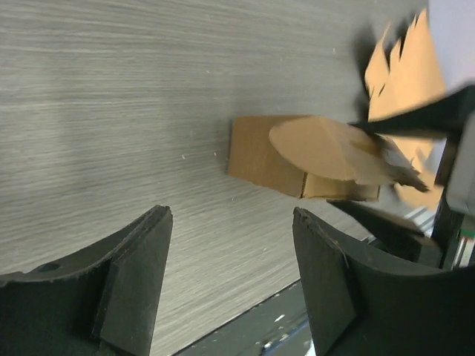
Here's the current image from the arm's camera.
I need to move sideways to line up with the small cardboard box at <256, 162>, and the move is 0.020 metres to the right.
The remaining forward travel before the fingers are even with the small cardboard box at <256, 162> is 0.092 metres.
